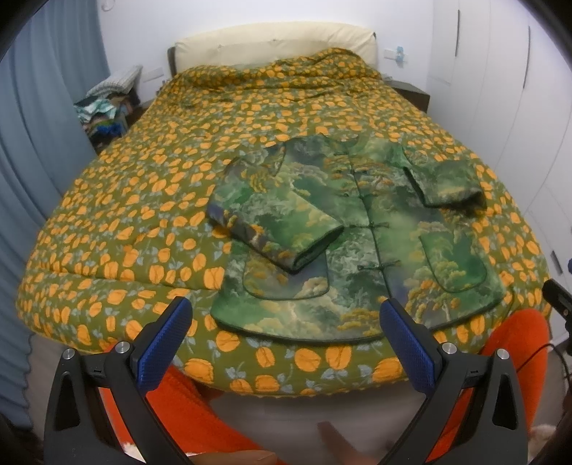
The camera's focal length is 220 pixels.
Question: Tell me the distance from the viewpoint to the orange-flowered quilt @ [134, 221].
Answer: approximately 50.3 cm

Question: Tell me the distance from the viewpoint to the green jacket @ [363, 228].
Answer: approximately 43.9 cm

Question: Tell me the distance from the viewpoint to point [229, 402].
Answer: approximately 59.4 cm

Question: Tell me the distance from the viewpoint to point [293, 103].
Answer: approximately 100.6 cm

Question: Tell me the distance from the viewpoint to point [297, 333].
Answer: approximately 29.5 cm

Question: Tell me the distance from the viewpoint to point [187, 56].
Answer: approximately 146.5 cm

